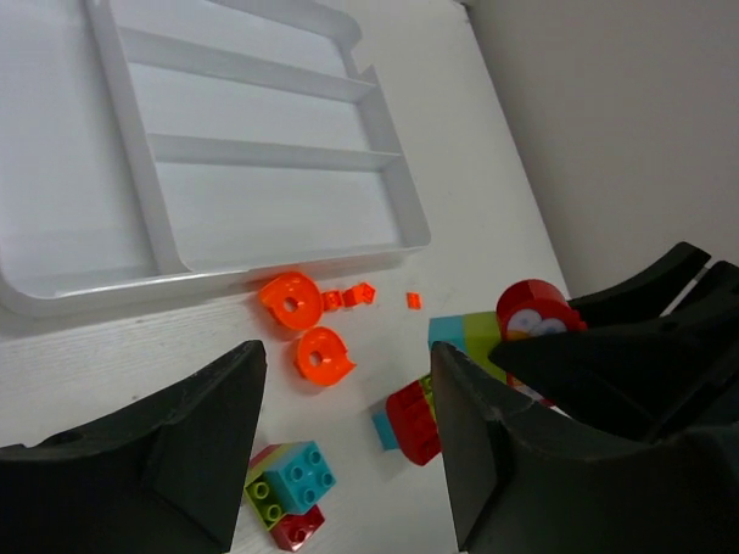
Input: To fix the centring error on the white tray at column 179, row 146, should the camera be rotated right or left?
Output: left
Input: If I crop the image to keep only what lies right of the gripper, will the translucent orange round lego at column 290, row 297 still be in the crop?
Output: no
